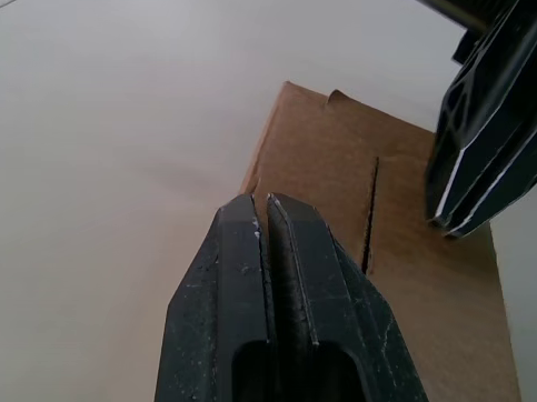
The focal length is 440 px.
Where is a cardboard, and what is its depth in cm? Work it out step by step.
Position in the image: (334, 152)
Endpoints: (278, 98), (516, 376)
Apparent size = sqrt((516 - 278)^2 + (376 - 98)^2) = 366 px
Actual size ≈ 9.4 cm
Depth = focal length * actual size / apparent size = 440 * 9.4 / 366 = 11.3 cm
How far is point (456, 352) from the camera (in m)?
0.096
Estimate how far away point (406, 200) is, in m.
0.115
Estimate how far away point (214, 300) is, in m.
0.064
